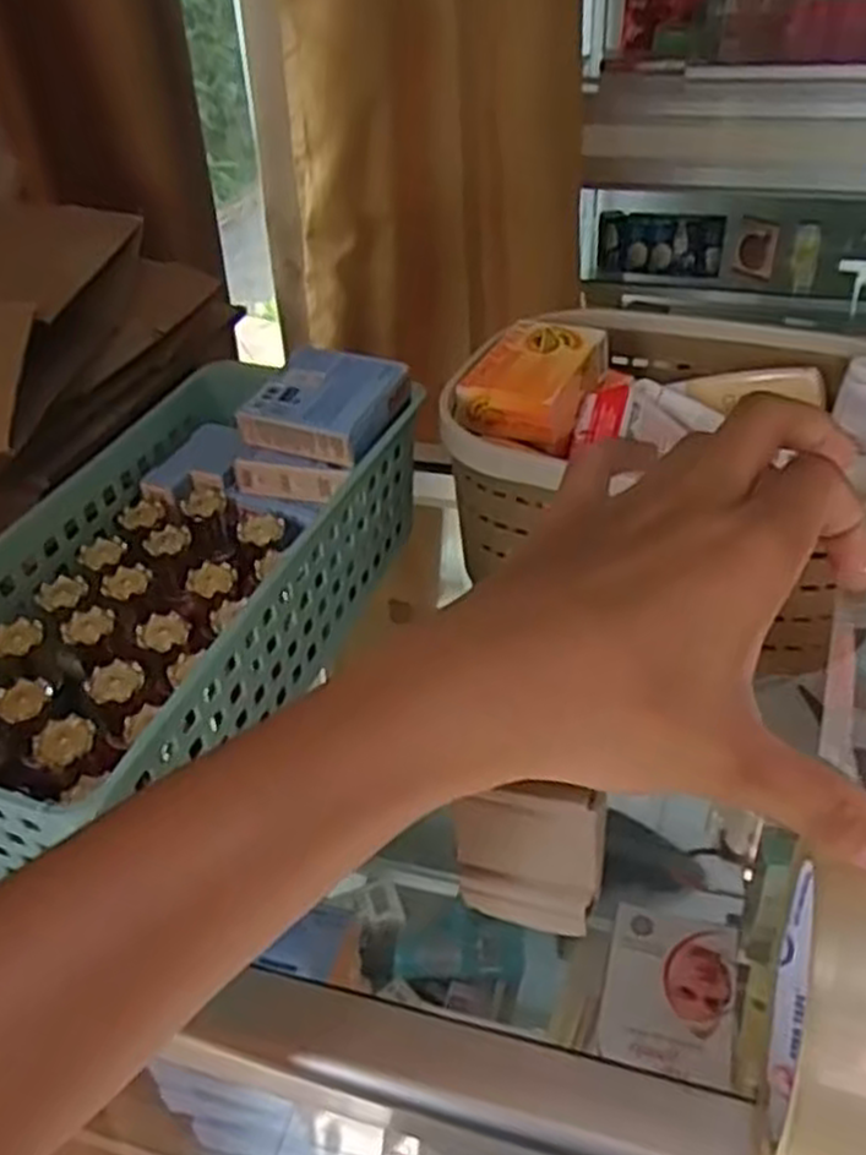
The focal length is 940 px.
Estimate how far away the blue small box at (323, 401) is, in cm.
46.0
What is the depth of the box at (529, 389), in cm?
46.3
